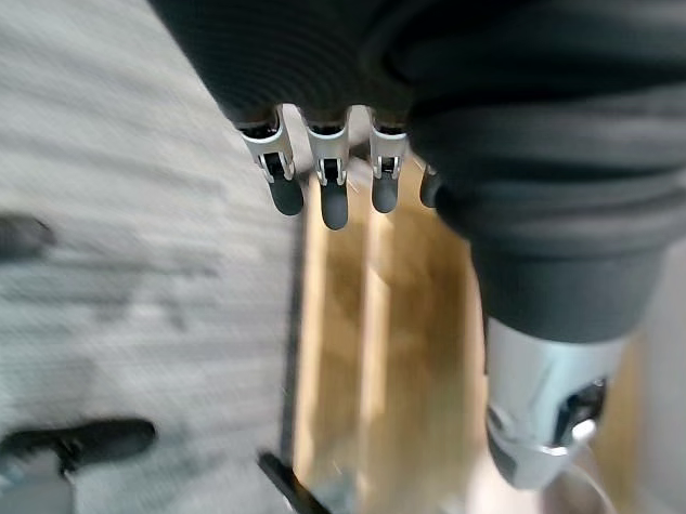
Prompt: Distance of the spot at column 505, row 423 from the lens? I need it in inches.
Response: ~3.3 inches

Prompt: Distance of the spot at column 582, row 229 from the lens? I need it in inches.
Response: ~2.2 inches

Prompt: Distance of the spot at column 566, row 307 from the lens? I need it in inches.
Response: ~2.4 inches

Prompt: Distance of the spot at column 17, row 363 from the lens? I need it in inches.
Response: ~17.3 inches

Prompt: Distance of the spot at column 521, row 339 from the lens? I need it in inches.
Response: ~2.8 inches

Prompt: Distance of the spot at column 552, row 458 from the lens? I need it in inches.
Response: ~3.2 inches

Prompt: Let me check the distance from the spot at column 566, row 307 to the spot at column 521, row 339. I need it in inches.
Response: ~0.5 inches

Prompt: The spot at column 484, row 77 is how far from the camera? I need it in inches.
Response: ~2.0 inches

